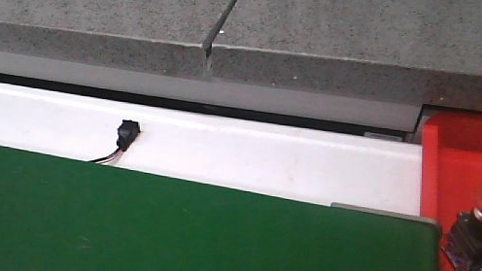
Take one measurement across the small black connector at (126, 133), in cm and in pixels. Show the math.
Physical size ≈ 3.7 cm
Opposite edges: (117, 147), (134, 122)
Size in pixels = √((134 − 117)² + (147 − 122)²) = 30 px
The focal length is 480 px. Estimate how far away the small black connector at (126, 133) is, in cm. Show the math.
Depth = focal length × physical size / size in pixels = 480 × 3.7 / 30 = 59.2 cm
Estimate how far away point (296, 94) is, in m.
0.521
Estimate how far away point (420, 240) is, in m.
0.347
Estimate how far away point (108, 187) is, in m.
0.411
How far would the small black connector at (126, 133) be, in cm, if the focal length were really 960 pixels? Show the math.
Depth = focal length × physical size / size in pixels = 960 × 3.7 / 30 = 118.4 cm
